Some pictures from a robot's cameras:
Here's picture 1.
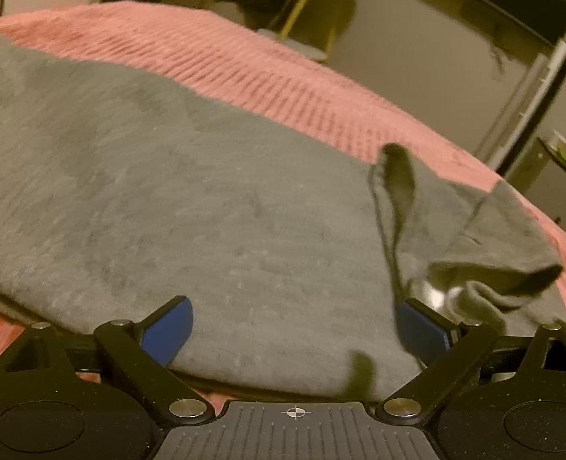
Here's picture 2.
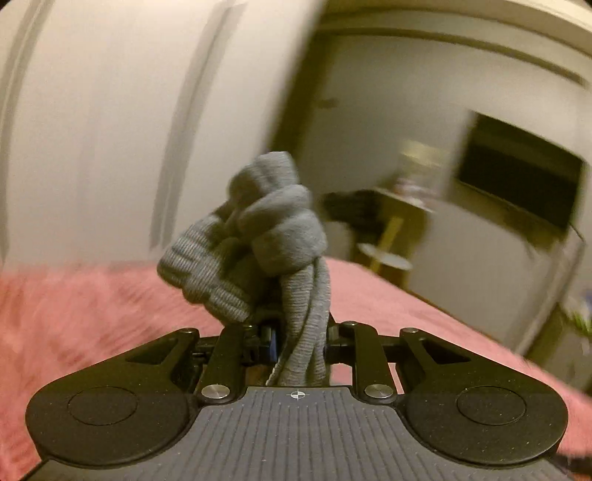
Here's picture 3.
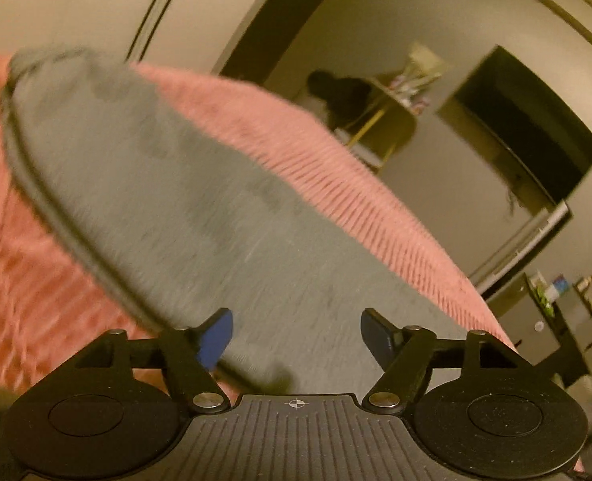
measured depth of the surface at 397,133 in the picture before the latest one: 1965 mm
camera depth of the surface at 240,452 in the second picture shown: 43 mm
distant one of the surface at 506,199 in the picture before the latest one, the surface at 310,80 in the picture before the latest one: the surface at 310,80 in the picture before the latest one
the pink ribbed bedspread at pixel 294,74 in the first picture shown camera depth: 508 mm
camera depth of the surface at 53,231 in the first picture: 144 mm
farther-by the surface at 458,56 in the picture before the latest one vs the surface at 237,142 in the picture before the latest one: 310 mm
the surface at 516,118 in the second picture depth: 1350 mm
